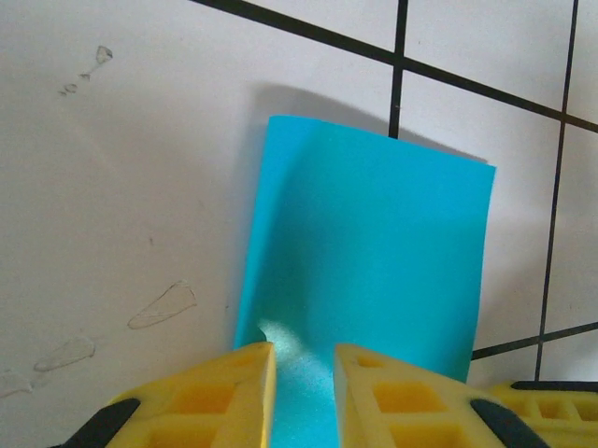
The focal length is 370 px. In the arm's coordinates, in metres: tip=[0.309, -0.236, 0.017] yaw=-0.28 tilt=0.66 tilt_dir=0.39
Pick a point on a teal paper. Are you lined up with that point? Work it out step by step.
Teal paper: pixel (366, 245)
Where the gripper would land if lowered vertically: (288, 350)
Offset right in the picture ≈ 0.026 m
Offset up in the picture ≈ 0.027 m
Picture right, in the arm's axes = (cos(yaw), sin(yaw)) = (cos(-0.28), sin(-0.28)) = (0.961, -0.276)
Picture up, in the arm's axes = (-sin(yaw), cos(yaw)) = (0.276, 0.961)
Move = offset right * picture right + offset up * picture up = 0.026 * (0.961, -0.276) + 0.027 * (0.276, 0.961) = (0.032, 0.019) m
New position = tip + move = (0.309, -0.236) + (0.032, 0.019) = (0.341, -0.217) m
Length of the move = sqrt(0.032^2 + 0.019^2) = 0.037 m
Lined up (within 0.02 m)? 0.037 >= 0.02, so no
